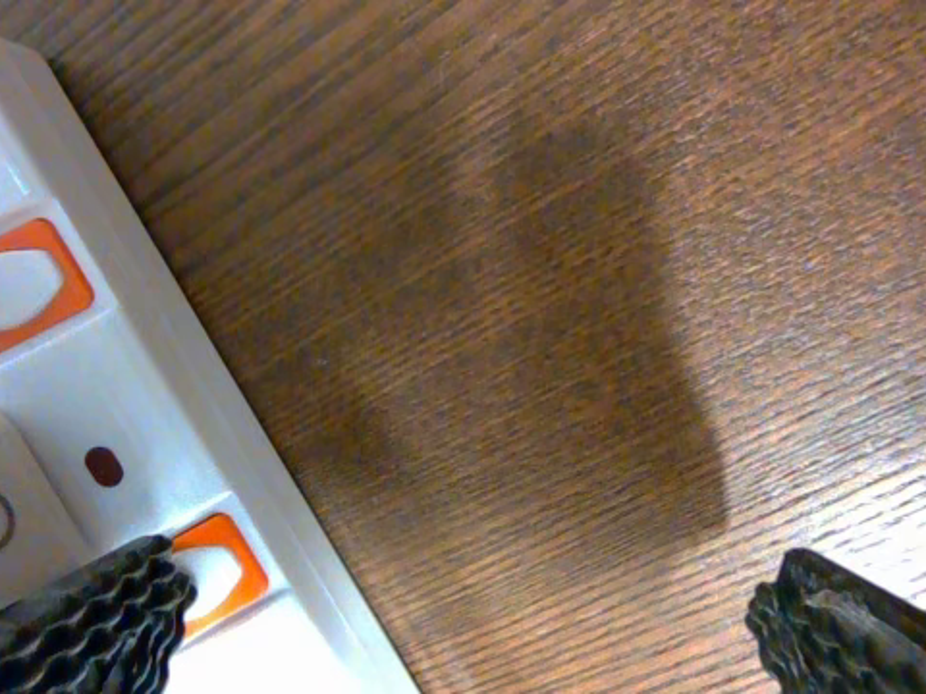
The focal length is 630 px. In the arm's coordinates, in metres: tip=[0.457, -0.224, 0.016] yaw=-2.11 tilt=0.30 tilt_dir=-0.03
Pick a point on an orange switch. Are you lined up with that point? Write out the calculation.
Orange switch: pixel (211, 542)
Going straight down, the gripper lands at: (496, 511)
Offset right in the image ≈ -0.044 m
Offset up in the image ≈ 0.002 m
Image right, in the arm's axes = (cos(yaw), sin(yaw)) = (cos(-2.11), sin(-2.11)) = (-0.513, -0.858)
Image up, in the arm's axes = (-sin(yaw), cos(yaw)) = (0.858, -0.513)
Move = offset right × image right + offset up × image up = -0.044 × (-0.513, -0.858) + 0.002 × (0.858, -0.513) = (0.024, 0.037) m
Goal = tip + move = (0.457, -0.224) + (0.024, 0.037) = (0.481, -0.187) m
Distance to move = √(0.024² + 0.037²) = 0.044 m
Lined up (within 0.02 m)? 0.044 ≥ 0.02, so no
